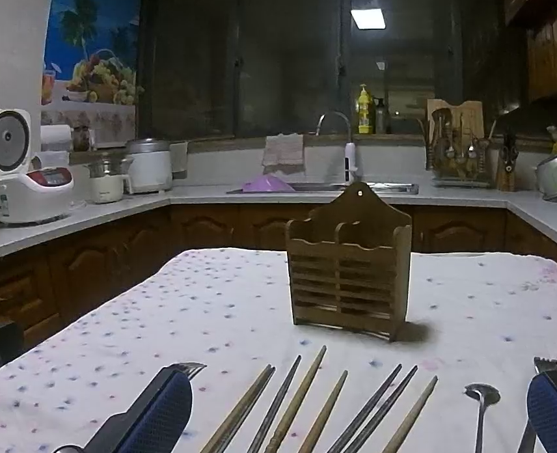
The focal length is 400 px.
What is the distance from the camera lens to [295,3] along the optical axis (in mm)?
2164

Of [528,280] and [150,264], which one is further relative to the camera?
[150,264]

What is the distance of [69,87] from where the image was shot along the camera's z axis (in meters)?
1.92

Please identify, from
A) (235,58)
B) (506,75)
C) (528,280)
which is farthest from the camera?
(235,58)

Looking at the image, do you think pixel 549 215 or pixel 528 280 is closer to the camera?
pixel 528 280

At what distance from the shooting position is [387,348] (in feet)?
1.43

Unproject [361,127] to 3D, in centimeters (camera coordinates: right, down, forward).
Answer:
(40.9, -50.6, 197.3)

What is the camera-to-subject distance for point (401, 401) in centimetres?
33.0

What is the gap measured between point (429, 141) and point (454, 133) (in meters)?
0.12

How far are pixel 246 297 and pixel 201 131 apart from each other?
2.00m

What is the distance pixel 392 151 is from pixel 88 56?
1816 millimetres

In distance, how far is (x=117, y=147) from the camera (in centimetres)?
234.7

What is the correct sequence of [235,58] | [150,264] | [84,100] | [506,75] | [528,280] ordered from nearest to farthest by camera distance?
[528,280]
[150,264]
[506,75]
[84,100]
[235,58]

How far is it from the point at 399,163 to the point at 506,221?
72.4cm

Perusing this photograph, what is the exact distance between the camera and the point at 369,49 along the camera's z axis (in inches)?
81.15

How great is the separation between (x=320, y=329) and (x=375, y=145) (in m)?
1.61

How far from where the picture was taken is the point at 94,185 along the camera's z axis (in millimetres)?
1692

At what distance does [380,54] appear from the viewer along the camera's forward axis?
2045 mm

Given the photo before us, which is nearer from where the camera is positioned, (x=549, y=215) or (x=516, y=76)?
(x=549, y=215)

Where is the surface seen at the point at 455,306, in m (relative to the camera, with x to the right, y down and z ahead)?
(0.255, 0.115, 0.533)

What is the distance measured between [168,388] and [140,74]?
2783 millimetres

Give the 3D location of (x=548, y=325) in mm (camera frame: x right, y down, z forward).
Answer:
(351, 128, 430)

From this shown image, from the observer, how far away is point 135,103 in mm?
2493
